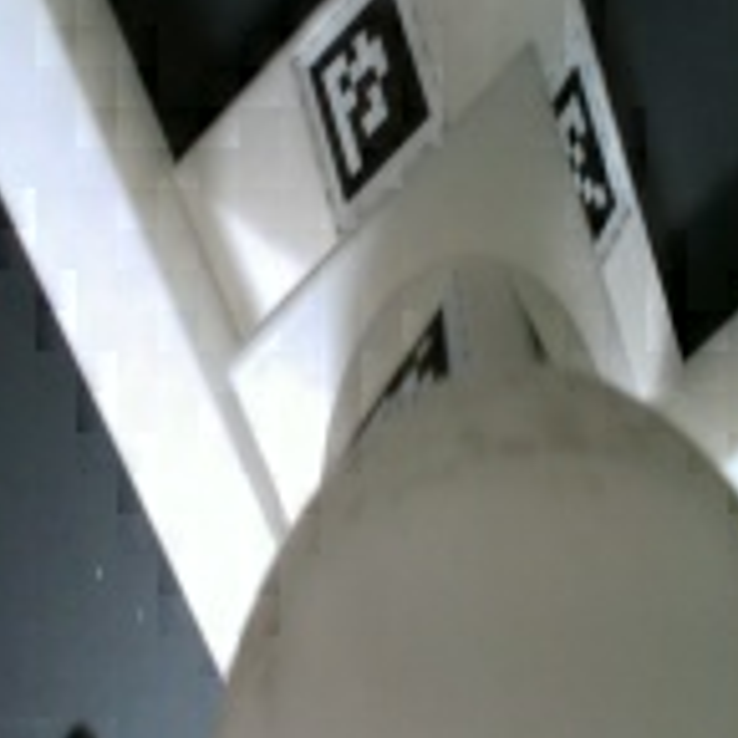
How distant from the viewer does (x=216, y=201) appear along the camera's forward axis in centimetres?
17.8

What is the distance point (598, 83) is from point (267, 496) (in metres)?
0.088

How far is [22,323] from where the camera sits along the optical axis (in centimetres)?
19.4

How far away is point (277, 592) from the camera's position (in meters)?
0.073

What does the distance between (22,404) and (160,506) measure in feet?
0.162

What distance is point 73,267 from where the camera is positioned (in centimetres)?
16.1

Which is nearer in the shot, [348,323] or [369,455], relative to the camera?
[369,455]

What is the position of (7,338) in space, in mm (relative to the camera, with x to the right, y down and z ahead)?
(-85, -4, 195)

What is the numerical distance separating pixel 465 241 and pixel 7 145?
89mm

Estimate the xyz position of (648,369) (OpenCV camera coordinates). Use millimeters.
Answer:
(65, 0, 183)

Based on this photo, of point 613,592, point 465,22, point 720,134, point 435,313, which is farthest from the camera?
point 720,134

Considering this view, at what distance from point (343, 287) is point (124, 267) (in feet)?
0.186

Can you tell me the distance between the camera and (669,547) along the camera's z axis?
6.3cm

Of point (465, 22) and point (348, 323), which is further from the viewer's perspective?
point (465, 22)

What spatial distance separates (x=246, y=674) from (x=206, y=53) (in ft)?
0.406

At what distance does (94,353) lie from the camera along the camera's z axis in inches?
6.48

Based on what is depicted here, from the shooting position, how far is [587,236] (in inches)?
4.94

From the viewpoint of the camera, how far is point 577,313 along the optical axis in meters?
0.127

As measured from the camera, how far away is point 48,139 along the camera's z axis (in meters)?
0.156

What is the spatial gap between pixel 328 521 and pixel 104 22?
0.405 feet

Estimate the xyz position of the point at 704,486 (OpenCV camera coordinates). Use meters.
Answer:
(0.028, 0.006, 0.067)

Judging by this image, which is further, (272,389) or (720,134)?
(720,134)

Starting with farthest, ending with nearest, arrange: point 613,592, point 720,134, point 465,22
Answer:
point 720,134
point 465,22
point 613,592
